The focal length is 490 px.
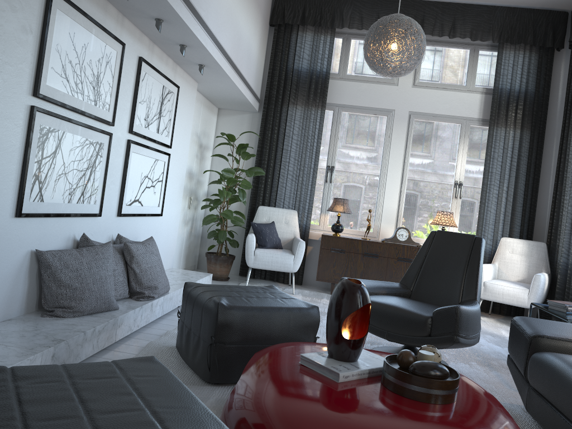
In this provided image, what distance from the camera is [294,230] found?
17.7 feet

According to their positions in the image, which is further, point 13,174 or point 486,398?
point 13,174

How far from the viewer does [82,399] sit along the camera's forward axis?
3.50 feet

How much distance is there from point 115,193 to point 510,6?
14.9 feet

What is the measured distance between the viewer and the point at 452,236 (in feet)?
10.9

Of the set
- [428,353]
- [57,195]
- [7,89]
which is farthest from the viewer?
[57,195]

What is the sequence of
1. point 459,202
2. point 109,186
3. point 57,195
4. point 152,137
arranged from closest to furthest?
point 57,195, point 109,186, point 152,137, point 459,202

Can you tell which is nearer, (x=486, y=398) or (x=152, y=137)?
(x=486, y=398)

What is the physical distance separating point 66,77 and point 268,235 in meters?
2.88

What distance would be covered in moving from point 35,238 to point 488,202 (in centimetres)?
444

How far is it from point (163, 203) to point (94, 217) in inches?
43.2

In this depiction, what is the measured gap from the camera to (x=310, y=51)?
218 inches

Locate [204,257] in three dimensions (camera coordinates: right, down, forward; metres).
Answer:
(-0.94, 0.73, 5.75)

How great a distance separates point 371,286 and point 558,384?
1.35 m

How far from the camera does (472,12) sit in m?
5.36

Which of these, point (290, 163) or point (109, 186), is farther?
point (290, 163)

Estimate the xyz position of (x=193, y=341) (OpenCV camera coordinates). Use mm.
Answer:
(-446, 706, 2389)

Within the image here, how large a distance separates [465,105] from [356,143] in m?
1.26

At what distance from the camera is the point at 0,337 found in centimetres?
205

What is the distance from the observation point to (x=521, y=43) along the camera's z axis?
527 centimetres

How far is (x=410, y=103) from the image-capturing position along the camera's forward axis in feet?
18.2

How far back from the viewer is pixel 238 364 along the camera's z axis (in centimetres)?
227

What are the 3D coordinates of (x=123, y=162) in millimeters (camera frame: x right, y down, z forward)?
(-1086, -213, 3312)
